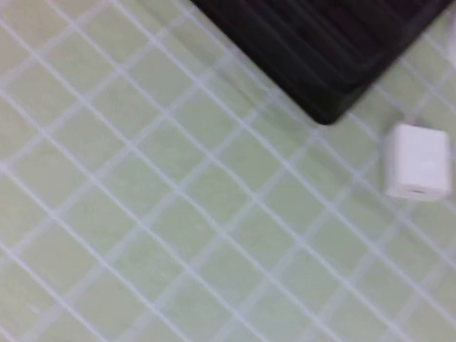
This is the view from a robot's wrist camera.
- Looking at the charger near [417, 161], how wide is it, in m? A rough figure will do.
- approx. 0.05 metres
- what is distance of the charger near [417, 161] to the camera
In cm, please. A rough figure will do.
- approx. 48 centimetres
